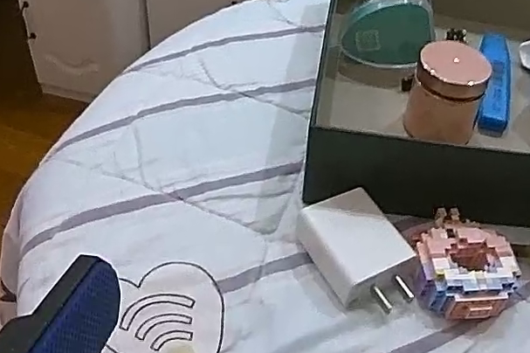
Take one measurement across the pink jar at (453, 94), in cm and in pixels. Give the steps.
Actual span ≈ 4.0 cm
Opposite edges: (414, 83), (479, 101)
Span in the image = √((479 - 414)² + (101 - 83)²) = 67 px
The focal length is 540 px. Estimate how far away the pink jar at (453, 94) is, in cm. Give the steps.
Depth = focal length × actual span / span in the image = 540 × 4.0 / 67 = 32.2 cm
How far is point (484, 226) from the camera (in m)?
0.288
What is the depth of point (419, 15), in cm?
36.4
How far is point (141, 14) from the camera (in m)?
1.304
